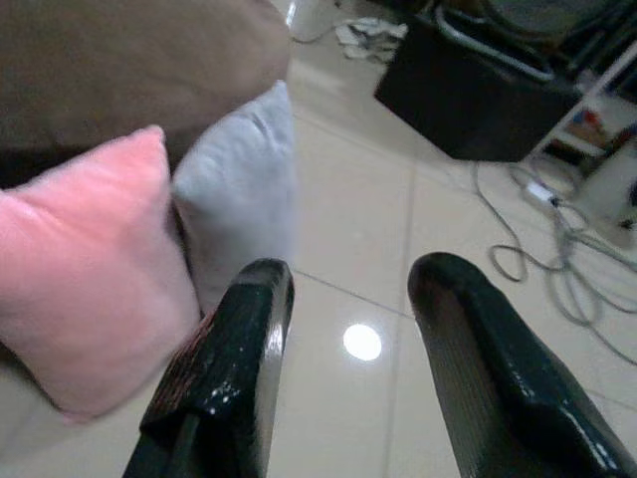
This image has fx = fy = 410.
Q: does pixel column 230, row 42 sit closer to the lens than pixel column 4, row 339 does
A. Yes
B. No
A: B
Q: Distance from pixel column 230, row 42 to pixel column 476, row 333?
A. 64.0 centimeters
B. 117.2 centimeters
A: A
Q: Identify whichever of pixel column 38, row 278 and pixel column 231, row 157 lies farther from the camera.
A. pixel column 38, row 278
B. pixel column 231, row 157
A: B
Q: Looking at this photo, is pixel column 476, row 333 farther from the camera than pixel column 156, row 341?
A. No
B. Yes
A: A
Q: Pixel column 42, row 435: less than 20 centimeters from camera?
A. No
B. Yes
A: A
